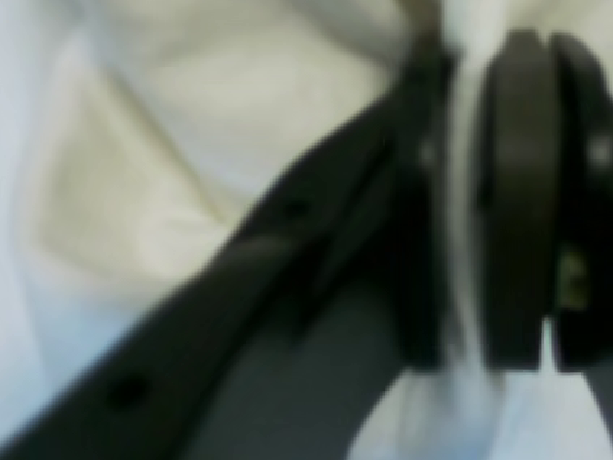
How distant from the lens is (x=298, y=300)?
0.264ft

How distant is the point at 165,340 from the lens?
7.3 centimetres

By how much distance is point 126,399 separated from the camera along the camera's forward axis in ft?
0.23

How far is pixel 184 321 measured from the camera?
7.5 cm

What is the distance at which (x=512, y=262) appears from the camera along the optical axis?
0.304 ft

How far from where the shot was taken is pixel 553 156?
0.09 meters

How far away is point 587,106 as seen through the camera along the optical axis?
0.09 meters

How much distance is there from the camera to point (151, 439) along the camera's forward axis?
0.06m
